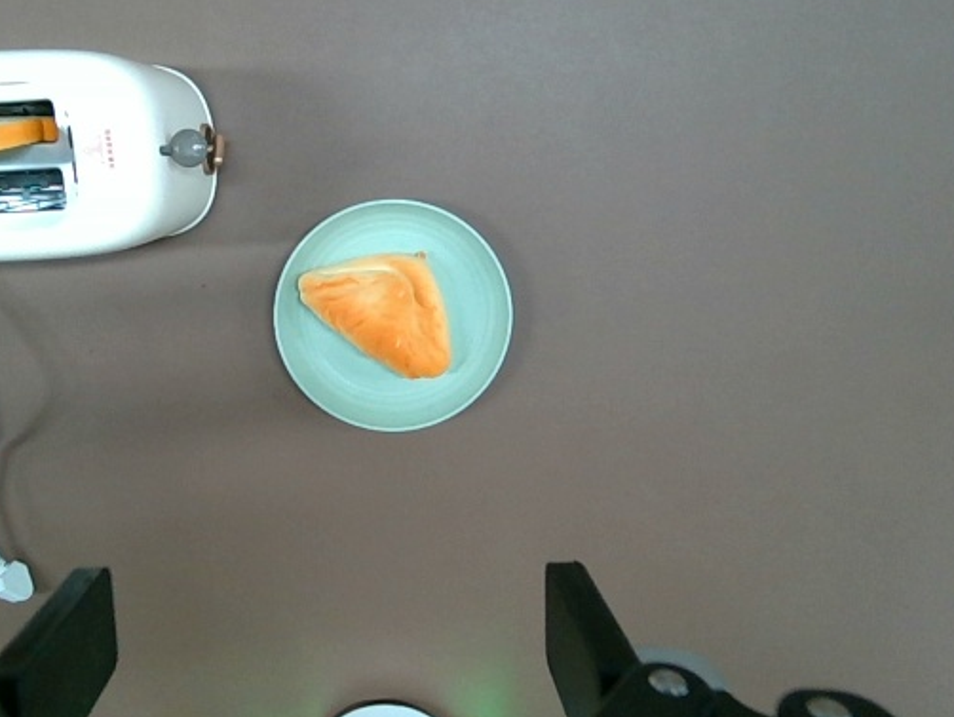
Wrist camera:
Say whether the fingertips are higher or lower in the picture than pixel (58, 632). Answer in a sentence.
In the picture, the fingertips appear higher than pixel (58, 632).
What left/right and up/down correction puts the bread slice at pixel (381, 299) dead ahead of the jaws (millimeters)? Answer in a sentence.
To aim the arm at the bread slice at pixel (381, 299), jog it 6 millimeters right and 3 millimeters up.
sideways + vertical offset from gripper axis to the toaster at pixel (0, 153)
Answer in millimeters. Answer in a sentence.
Aligning the claw with the toaster at pixel (0, 153) in the tool frame takes 230 millimeters left and 109 millimeters up.
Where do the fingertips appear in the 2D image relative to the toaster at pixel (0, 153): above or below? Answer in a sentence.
The fingertips appear below the toaster at pixel (0, 153) in the 2D image.
